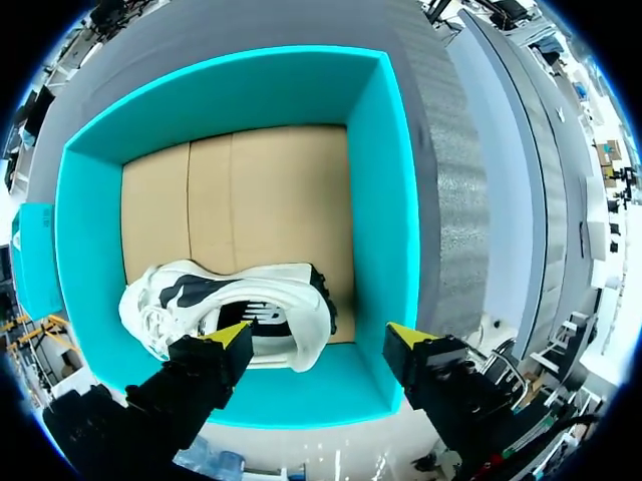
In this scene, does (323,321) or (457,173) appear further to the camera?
(457,173)

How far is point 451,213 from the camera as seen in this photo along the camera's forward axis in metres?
0.270

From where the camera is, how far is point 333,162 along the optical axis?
0.242 meters

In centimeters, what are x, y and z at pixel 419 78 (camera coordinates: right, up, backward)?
(17.1, 28.3, -24.4)

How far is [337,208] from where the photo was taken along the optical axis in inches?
9.72

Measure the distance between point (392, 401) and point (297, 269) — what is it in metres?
0.167

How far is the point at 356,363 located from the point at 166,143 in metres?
0.372

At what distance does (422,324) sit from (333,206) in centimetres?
22.1

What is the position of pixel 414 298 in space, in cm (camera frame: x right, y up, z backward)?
(6.2, -3.4, -12.4)

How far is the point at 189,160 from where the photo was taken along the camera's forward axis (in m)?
0.227

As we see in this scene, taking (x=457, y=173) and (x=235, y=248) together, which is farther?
(x=457, y=173)

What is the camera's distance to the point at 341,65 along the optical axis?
0.397 feet

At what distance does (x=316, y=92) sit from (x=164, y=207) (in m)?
0.237

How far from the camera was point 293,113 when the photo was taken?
8.02 inches

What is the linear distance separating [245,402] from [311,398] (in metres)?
0.061

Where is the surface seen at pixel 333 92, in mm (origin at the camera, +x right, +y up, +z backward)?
(14, 146, -164)

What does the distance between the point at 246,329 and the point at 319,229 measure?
6.51 inches

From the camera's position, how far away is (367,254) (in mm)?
203

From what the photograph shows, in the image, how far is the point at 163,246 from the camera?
0.232 metres

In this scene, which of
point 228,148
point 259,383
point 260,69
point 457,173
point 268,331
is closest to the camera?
point 260,69

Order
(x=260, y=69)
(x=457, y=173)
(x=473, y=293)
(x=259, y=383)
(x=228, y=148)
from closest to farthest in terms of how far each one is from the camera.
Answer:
(x=260, y=69) < (x=259, y=383) < (x=228, y=148) < (x=457, y=173) < (x=473, y=293)

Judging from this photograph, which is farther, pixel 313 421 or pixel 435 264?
pixel 435 264

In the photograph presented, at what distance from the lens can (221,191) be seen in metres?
0.234
